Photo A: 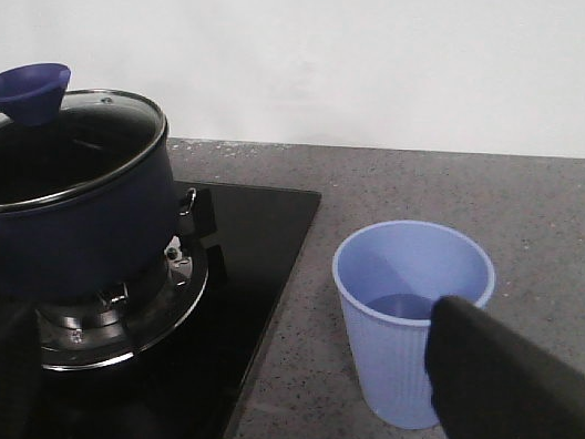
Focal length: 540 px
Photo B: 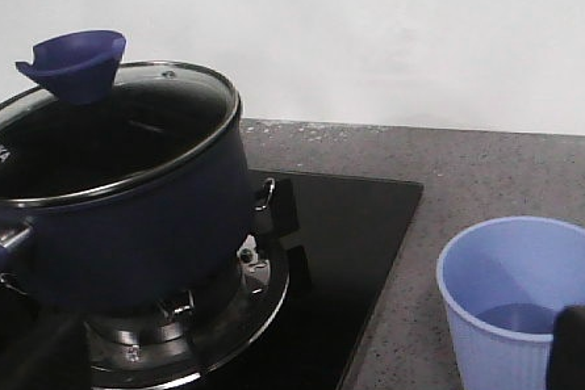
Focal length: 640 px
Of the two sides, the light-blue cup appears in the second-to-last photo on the right.
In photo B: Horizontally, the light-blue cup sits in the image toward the right.
